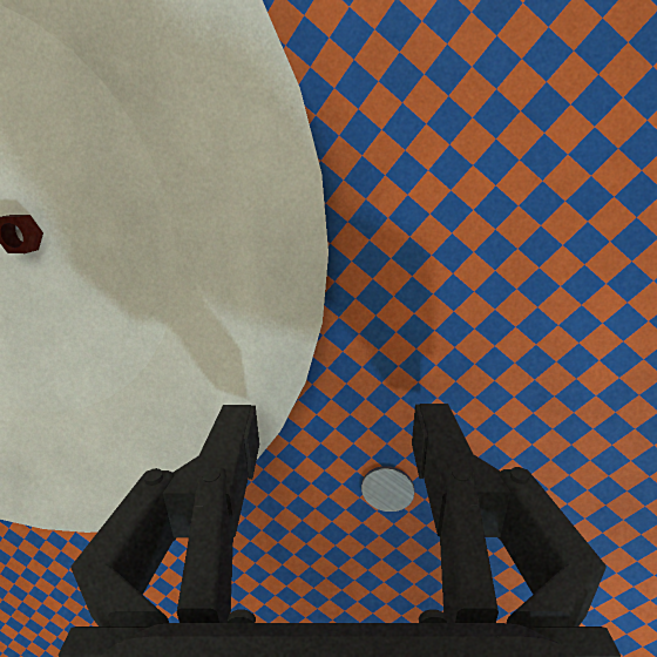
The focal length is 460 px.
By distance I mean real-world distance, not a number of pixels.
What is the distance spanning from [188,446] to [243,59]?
13.7 centimetres

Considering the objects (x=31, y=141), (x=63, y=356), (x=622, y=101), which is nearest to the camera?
(x=622, y=101)

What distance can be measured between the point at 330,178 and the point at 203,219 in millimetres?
44

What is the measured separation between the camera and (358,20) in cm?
13.2

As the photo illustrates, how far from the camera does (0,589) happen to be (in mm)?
260

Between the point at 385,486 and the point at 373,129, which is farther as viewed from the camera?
the point at 385,486

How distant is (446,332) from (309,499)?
94 millimetres

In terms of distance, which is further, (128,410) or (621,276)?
(128,410)

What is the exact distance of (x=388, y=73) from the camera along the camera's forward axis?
0.444ft

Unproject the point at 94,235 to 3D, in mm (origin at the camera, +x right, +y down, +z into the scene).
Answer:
(-84, -33, 167)

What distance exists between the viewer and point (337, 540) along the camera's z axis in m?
0.203

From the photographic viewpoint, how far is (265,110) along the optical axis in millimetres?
133

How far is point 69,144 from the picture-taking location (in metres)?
0.156

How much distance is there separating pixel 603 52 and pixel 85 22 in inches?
5.83

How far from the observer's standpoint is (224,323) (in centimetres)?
16.3

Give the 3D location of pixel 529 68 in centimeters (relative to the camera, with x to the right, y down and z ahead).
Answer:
(5.6, -7.2, 12.9)

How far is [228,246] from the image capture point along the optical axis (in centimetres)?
15.2
